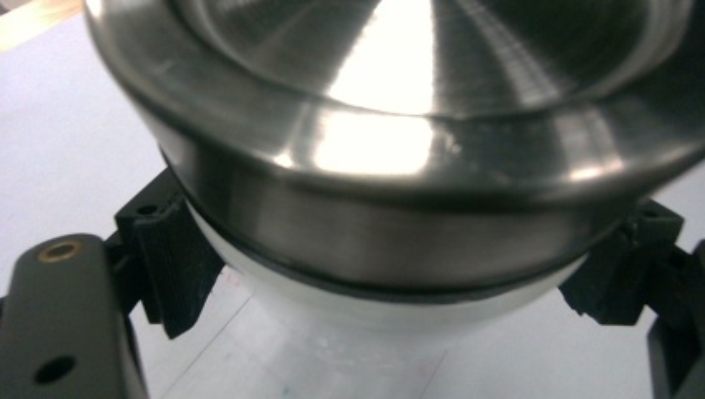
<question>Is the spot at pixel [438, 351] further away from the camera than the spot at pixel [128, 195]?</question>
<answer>no</answer>
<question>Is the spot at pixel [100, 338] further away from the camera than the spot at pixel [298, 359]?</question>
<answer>no</answer>
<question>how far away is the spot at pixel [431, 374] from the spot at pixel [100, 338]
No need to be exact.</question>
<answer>Best guess: 6 in.</answer>
